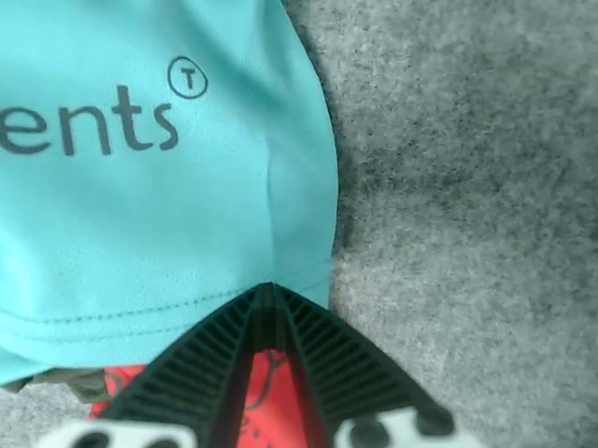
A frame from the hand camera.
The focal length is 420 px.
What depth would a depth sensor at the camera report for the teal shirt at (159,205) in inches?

Its depth is about 4.5 inches.

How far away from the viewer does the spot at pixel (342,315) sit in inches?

Maybe 7.3 inches.

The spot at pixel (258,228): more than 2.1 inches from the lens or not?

Yes.

